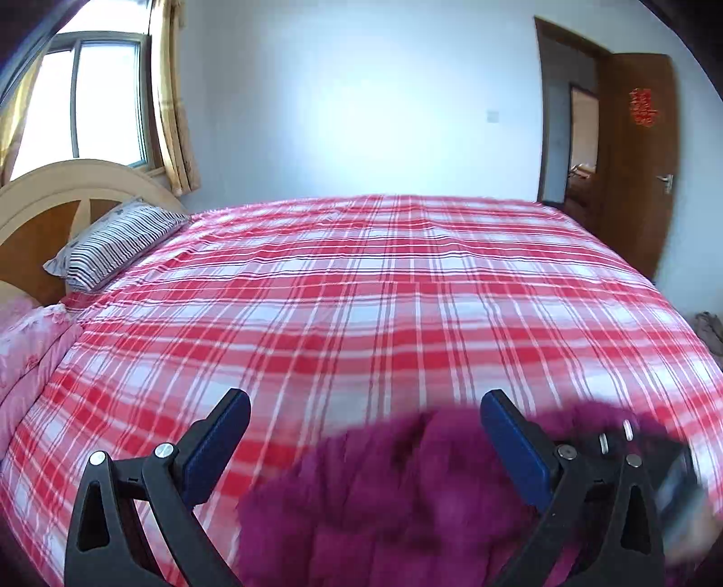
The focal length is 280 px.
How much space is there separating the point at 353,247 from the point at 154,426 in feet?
1.727

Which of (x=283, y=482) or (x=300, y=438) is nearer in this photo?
(x=283, y=482)

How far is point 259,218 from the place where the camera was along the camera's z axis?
0.926 metres

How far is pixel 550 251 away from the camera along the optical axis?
22.83 inches

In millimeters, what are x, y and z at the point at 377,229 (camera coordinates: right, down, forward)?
(37, -219, 716)

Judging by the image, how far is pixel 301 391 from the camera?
31.0 centimetres

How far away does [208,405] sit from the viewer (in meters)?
0.286

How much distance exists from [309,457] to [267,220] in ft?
2.783

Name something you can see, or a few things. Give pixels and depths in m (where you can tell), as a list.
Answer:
- door (641, 118)
- bed (384, 280): 0.493 m

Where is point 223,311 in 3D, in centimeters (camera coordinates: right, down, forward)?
(-24.4, -0.1, 44.2)

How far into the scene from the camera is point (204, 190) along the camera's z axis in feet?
5.532

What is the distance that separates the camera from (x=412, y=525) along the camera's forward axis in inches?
6.51

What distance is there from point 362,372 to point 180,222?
1127 millimetres

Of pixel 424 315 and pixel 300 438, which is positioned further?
pixel 424 315

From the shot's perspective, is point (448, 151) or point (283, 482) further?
point (448, 151)

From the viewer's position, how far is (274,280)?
0.526m

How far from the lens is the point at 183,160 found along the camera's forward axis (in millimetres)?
1170

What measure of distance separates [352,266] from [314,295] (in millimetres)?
120
